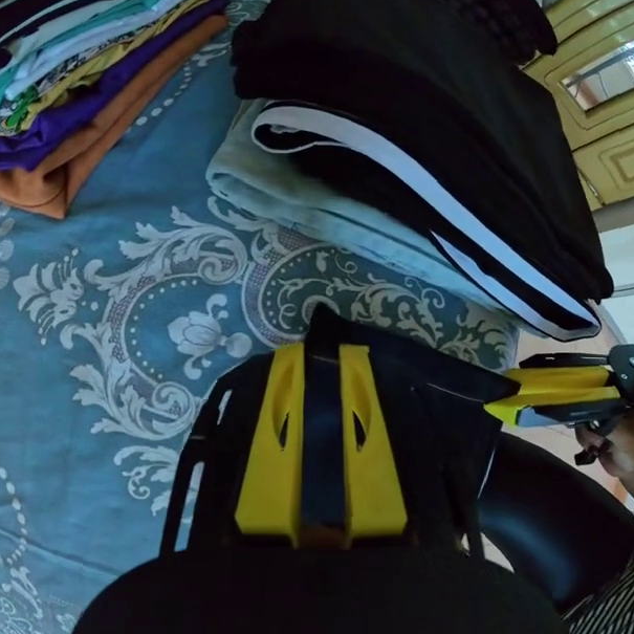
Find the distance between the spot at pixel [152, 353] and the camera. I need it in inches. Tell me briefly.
Around 11.6 inches.
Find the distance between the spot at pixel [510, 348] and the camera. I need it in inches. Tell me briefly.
Around 18.0 inches.
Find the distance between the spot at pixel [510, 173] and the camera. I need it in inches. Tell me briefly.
Around 9.1 inches.
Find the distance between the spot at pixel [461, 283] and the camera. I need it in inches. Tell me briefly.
Around 14.8 inches.
